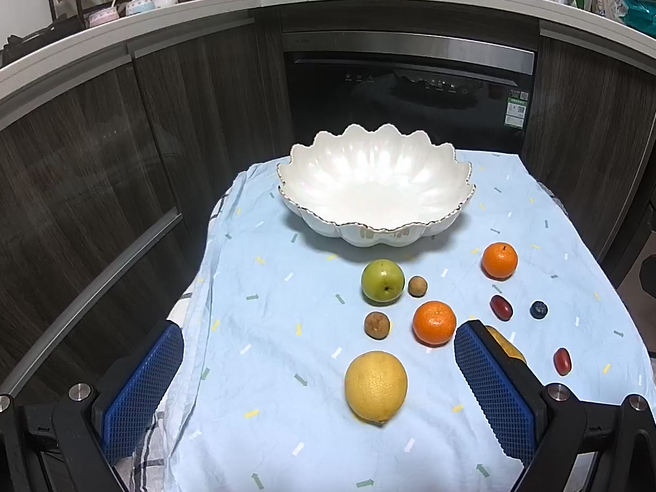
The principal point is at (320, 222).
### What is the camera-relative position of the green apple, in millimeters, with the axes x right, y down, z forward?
(68, 55, 342)

